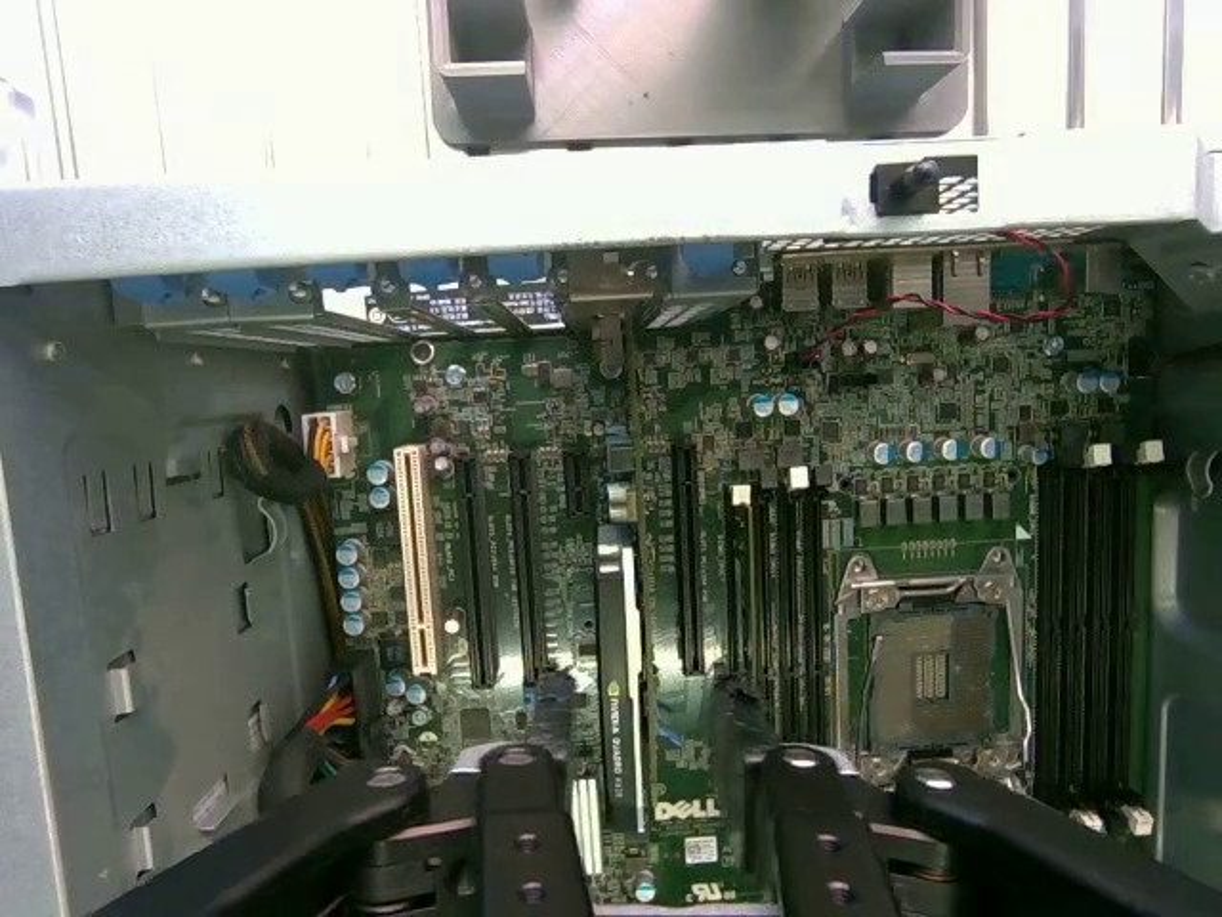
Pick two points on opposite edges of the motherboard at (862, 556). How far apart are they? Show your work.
Real span ≈ 30.5 cm
Opposite edges: (377, 662), (1140, 496)
Apparent span = √((1140 − 377)² + (662 − 496)²) = 781 px
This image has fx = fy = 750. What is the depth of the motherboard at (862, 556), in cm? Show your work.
Depth = focal length × real span / apparent span = 750 × 30.5 / 781 = 29.3 cm
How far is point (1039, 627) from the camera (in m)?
0.298
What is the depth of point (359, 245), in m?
0.134
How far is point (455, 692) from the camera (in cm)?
29.6
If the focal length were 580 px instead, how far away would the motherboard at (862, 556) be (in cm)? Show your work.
Depth = focal length × real span / apparent span = 580 × 30.5 / 781 = 22.7 cm
